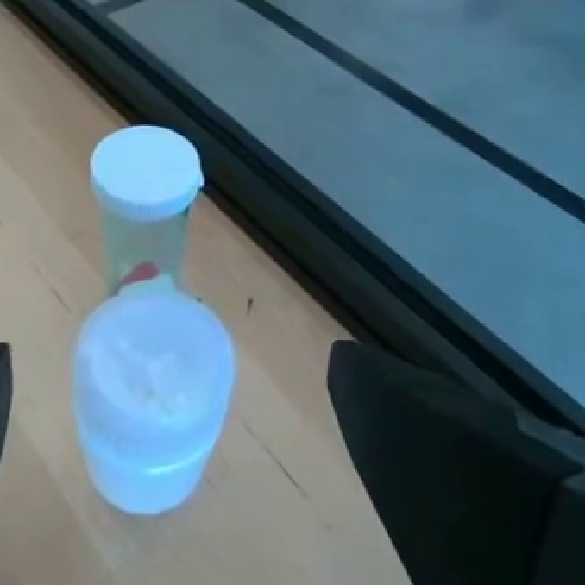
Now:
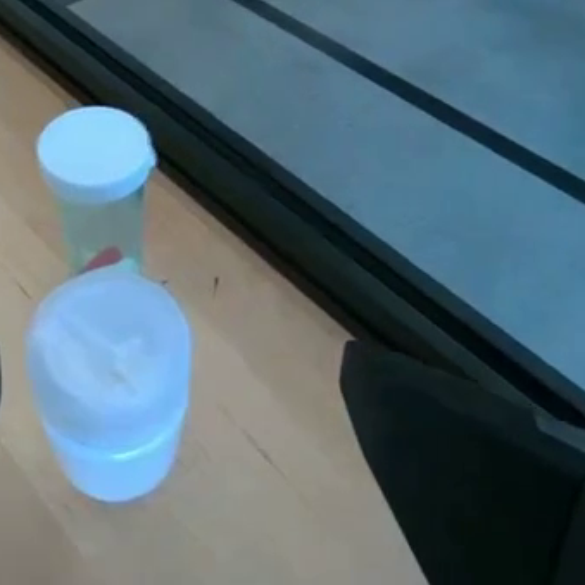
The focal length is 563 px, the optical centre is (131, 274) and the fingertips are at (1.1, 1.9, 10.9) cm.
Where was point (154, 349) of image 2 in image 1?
[195, 369]
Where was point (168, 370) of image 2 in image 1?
[208, 391]
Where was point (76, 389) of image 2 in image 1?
[119, 404]
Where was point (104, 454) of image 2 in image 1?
[138, 468]
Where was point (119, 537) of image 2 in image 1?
[143, 549]
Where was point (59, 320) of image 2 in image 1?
[104, 335]
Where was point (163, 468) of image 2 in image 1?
[190, 485]
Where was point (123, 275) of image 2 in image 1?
[170, 294]
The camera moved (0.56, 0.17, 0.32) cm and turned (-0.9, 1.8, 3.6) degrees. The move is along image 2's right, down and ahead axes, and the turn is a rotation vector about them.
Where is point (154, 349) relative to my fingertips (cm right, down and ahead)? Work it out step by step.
In image 1: (195, 369)
Lens distortion: small
Corrected for the turn = (195, 369) rotated by (0.9, -1.8, -3.6) degrees = (183, 356)
Shift in x = 183 − 154 = 29 px
Pixels from centre = 183 − 131 = 52 px
Depth = (focal length × move right − pixels from centre × move ahead) / shift = (563 × 0.56 − 52 × 0.32) / 29 = (315.28 − 16.64) / 29 = 298.64 / 29 = 10.3 cm
Right of the camera = (x − centre x) × depth / focal length = (154 − 131) × 10.3 / 563 = 0.4 cm
Down from the camera = (y − centre y) × depth / focal length = (349 − 274) × 10.3 / 563 = 1.4 cm
Offset = (right, down, depth) − fingertips = (0.4, 1.4, 10.3) − (1.1, 1.9, 10.9) = (-0.7, -0.5, -0.6) cm
If I closed now, would that point be between the fingertips? yes
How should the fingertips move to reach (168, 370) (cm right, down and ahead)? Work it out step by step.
In image 1: (208, 391)
Lens distortion: small
Corrected for the turn = (208, 391) rotated by (0.9, -1.8, -3.6) degrees = (197, 377)
Shift in x = 197 − 168 = 29 px
Pixels from centre = 197 − 131 = 66 px
Depth = (focal length × move right − pixels from centre × move ahead) / shift = (563 × 0.56 − 66 × 0.32) / 29 = (315.28 − 21.12) / 29 = 294.16 / 29 = 10.1 cm
Right of the camera = (x − centre x) × depth / focal length = (168 − 131) × 10.1 / 563 = 0.7 cm
Down from the camera = (y − centre y) × depth / focal length = (370 − 274) × 10.1 / 563 = 1.7 cm
Offset = (right, down, depth) − fingertips = (0.7, 1.7, 10.1) − (1.1, 1.9, 10.9) = (-0.4, -0.2, -0.8) cm
If I closed now, would that point be between the fingertips? yes
